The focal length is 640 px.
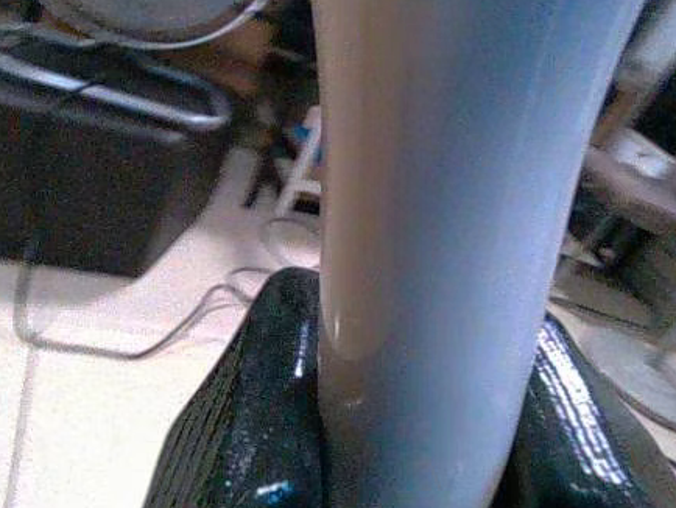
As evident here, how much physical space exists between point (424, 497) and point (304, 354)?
0.72 inches

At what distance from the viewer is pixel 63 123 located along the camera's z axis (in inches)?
34.50

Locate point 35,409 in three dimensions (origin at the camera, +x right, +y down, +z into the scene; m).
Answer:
(-0.392, 0.201, 0.823)

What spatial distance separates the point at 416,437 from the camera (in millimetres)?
59

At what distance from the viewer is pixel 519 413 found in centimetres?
6.3

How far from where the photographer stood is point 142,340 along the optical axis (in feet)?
3.217

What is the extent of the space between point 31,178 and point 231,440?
962 millimetres

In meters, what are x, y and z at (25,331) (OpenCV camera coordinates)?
(-0.443, 0.109, 0.900)

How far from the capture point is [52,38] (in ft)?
3.326

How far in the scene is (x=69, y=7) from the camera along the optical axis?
0.876 metres

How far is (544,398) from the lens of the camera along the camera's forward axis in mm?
63

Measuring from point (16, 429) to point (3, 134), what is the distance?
0.391m

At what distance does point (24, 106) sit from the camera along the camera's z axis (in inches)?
33.52

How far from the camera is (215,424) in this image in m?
0.060

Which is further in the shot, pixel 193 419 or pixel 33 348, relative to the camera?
pixel 33 348

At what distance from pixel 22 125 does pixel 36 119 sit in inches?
0.82

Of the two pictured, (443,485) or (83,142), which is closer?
(443,485)

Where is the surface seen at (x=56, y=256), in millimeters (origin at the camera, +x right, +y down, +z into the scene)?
(-445, 4, 1003)

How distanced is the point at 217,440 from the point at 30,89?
951 mm

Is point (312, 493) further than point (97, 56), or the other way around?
point (97, 56)

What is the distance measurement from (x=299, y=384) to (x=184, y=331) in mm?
1007
